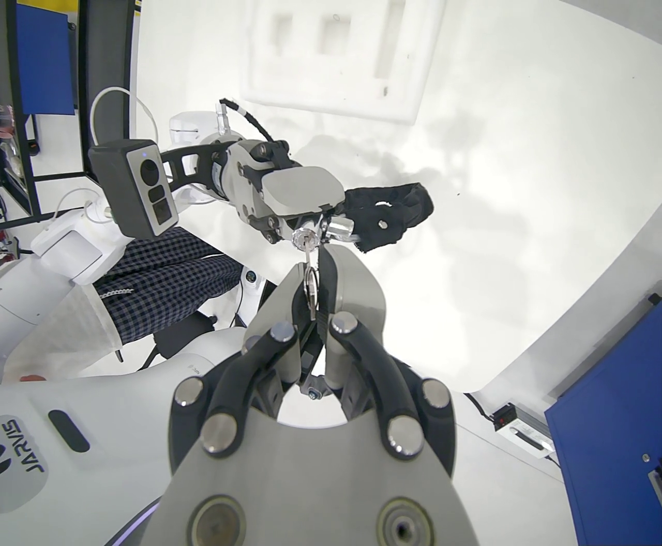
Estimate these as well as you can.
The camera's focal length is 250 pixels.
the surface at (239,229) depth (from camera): 0.592 m.
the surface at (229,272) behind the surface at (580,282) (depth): 0.716 m.
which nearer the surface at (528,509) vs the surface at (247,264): The surface at (247,264).
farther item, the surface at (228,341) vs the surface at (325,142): The surface at (228,341).
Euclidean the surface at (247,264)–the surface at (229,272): 0.487 m.
